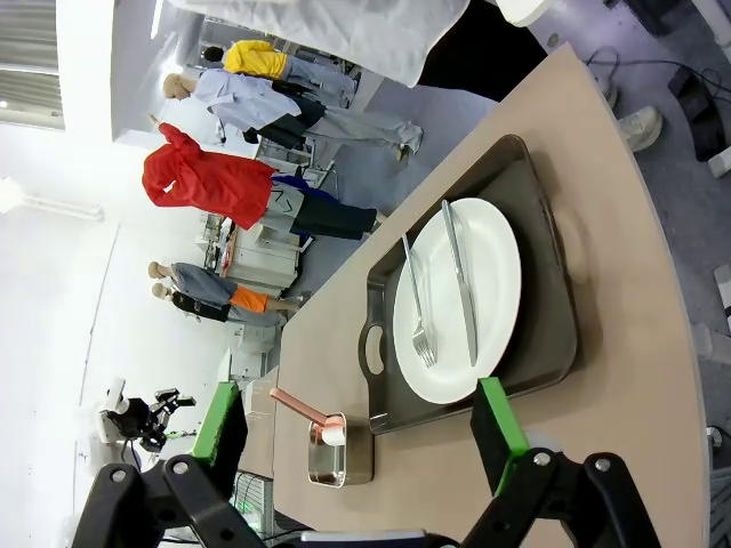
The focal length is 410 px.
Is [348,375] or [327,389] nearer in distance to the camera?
[348,375]

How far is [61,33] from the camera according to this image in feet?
7.030

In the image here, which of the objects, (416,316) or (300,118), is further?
(300,118)

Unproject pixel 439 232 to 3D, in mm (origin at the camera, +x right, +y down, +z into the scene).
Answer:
(100, -67, 562)

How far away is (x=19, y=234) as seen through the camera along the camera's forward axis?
3.941m

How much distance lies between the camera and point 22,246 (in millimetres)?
3932

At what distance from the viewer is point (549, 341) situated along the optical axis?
1.219 feet

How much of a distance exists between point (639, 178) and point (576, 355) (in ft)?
0.564

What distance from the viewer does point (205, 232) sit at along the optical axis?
5303 millimetres

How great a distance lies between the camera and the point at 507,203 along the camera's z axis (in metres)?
0.464

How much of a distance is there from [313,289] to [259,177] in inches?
78.38

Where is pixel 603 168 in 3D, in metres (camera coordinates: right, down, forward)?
(0.229, -0.109, 0.345)

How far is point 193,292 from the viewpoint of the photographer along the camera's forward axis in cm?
406.2

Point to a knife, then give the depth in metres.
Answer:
[463,285], 0.489 metres

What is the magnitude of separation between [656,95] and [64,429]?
18.376ft

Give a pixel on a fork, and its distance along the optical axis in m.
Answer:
(414,301), 0.590 m

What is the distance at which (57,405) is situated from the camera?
3665 millimetres

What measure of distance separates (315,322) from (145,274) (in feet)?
15.763

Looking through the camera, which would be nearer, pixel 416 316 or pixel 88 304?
pixel 416 316
